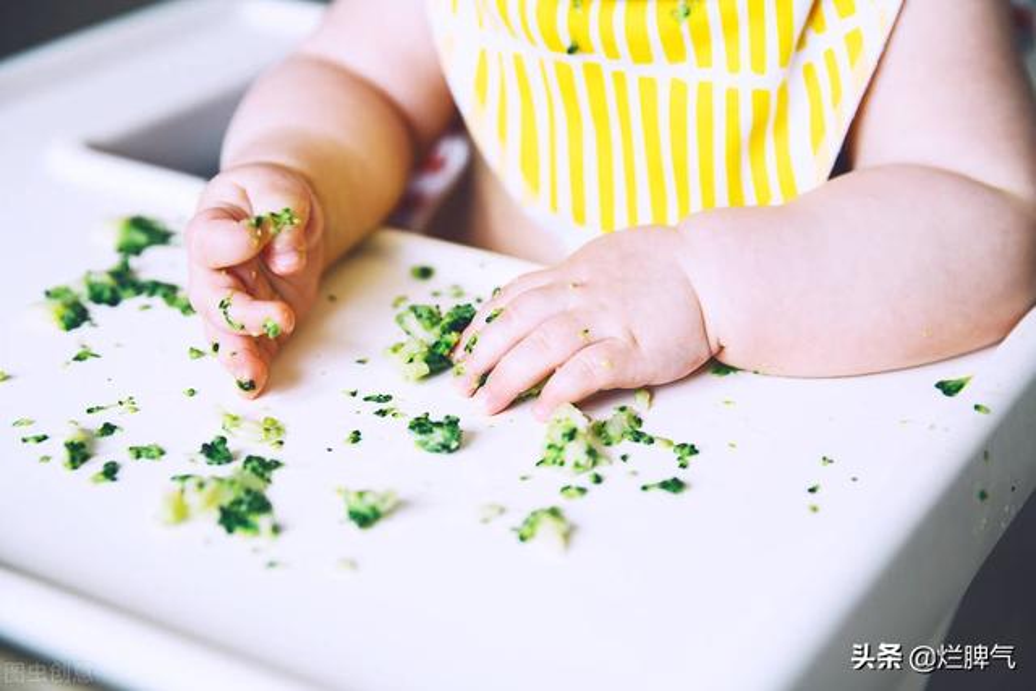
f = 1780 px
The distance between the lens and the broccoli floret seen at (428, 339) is 0.72 meters.
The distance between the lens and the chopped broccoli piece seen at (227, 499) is 0.62 meters.
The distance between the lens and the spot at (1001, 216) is 0.71 meters.
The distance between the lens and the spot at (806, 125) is 0.81 meters.
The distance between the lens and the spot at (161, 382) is 0.69 meters.
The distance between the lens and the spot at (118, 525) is 0.62 meters.
